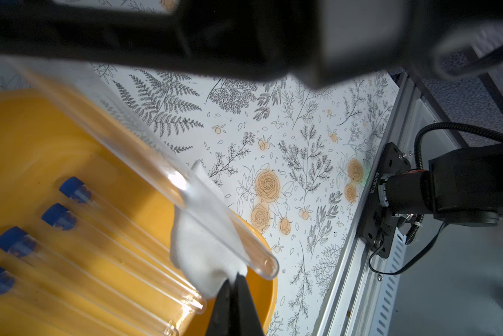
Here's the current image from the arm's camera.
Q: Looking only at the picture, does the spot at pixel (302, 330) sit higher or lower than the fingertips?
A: Lower
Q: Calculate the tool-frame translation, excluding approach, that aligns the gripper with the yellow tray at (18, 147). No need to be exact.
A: 16 centimeters to the left, 4 centimeters up
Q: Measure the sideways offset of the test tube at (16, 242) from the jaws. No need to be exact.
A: 16 centimeters to the left
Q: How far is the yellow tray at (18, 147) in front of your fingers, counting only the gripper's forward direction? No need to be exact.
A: About 8 centimeters
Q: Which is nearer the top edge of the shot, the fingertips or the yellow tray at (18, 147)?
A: The yellow tray at (18, 147)
